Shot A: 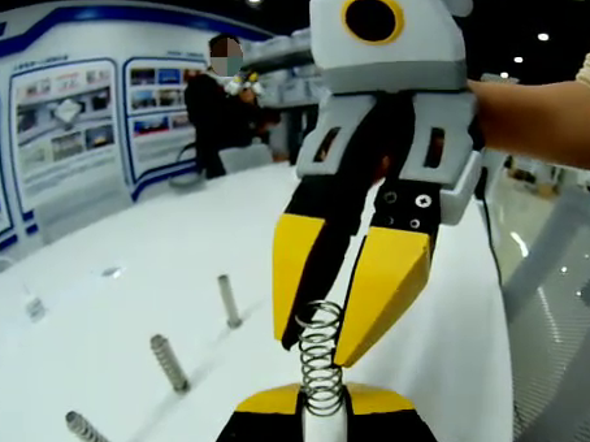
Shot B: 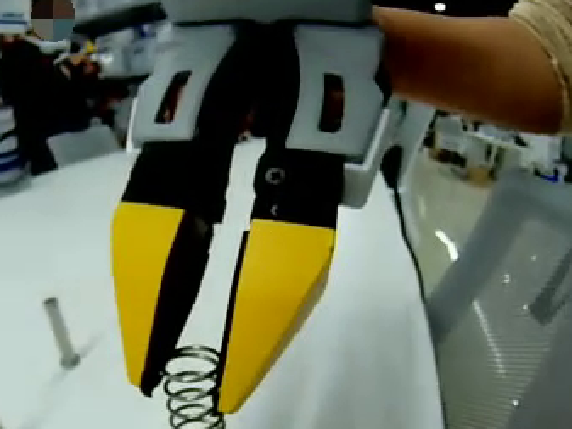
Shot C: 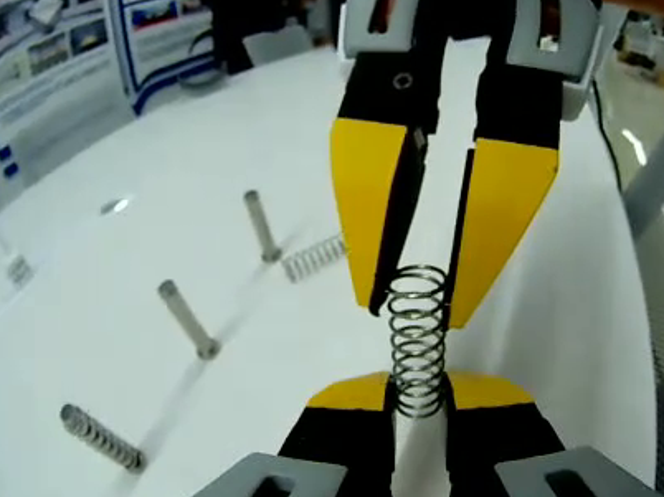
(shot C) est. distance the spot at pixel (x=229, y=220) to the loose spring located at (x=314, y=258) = 12.5 cm
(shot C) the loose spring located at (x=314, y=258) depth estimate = 26.1 cm
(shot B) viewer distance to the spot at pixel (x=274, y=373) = 23.6 cm
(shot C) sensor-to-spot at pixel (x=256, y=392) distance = 18.8 cm
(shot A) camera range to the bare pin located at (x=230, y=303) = 26.3 cm
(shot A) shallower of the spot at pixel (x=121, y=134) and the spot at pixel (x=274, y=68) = the spot at pixel (x=121, y=134)
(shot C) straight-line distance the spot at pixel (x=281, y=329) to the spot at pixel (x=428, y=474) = 12.6 cm
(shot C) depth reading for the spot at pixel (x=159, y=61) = 190.5 cm
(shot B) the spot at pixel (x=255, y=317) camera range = 7.7 cm
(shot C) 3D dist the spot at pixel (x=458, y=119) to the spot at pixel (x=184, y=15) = 237.8 cm
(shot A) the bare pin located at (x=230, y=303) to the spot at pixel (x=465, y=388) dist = 23.1 cm
